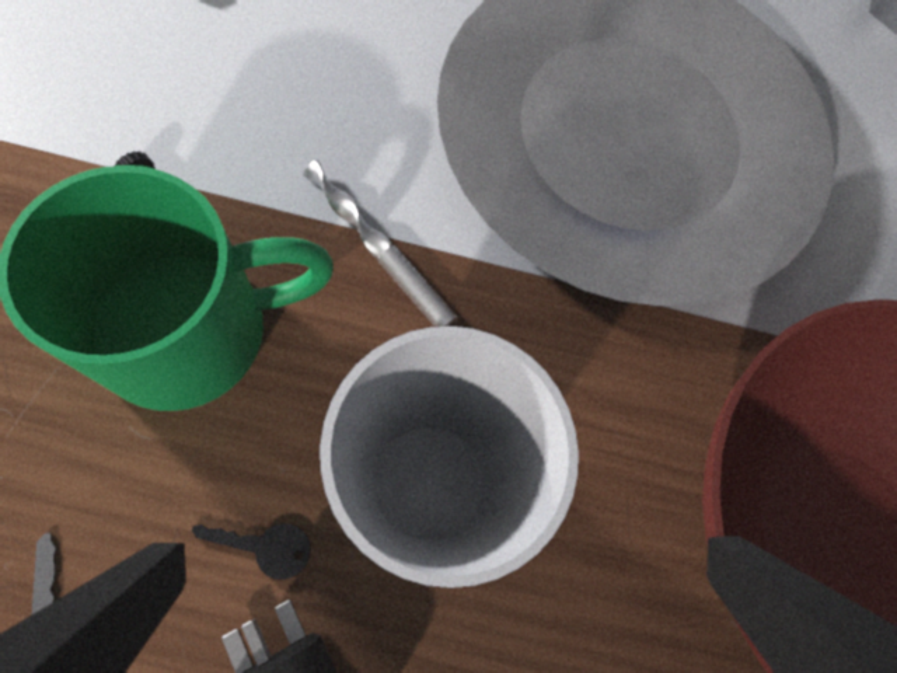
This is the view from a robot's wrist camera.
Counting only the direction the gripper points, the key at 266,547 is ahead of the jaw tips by 138mm.
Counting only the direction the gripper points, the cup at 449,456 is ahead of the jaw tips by 160mm.
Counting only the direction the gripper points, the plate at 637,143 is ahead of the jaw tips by 241mm.
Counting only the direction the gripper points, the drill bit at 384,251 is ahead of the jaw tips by 191mm.
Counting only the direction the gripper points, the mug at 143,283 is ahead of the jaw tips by 181mm.
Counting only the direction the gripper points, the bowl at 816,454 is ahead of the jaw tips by 176mm.
